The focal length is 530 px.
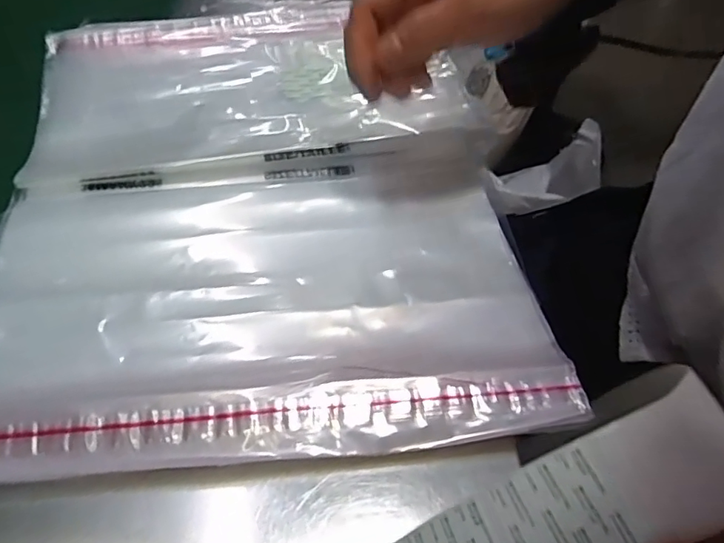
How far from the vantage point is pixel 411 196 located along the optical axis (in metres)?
0.350

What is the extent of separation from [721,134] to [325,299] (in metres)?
0.189

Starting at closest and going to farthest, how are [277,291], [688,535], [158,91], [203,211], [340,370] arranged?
1. [688,535]
2. [340,370]
3. [277,291]
4. [203,211]
5. [158,91]

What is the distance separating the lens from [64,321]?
267mm

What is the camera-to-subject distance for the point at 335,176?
361 millimetres

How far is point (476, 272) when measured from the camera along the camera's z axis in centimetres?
30.6

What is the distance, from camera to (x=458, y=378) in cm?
25.0

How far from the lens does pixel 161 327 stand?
0.268 metres

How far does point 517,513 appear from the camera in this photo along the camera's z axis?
0.561 feet

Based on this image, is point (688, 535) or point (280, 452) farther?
point (280, 452)

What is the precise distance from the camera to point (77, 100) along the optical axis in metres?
0.395

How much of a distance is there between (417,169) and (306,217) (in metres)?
0.086

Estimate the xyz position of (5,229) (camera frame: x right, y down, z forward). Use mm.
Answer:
(-212, -25, 303)

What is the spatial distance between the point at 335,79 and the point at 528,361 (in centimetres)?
26.9

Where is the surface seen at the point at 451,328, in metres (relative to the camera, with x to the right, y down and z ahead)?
(0.045, 0.030, 0.275)

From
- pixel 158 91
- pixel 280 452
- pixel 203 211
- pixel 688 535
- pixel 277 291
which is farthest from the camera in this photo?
pixel 158 91

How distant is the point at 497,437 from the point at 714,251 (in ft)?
0.388

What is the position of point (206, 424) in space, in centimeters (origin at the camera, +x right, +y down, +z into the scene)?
(-6.9, 6.8, 22.9)

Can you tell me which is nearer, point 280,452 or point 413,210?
point 280,452

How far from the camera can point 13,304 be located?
0.889 ft

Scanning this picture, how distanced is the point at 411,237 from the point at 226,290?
0.115 metres

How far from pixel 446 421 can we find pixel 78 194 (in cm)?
26.5

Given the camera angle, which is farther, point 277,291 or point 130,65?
point 130,65
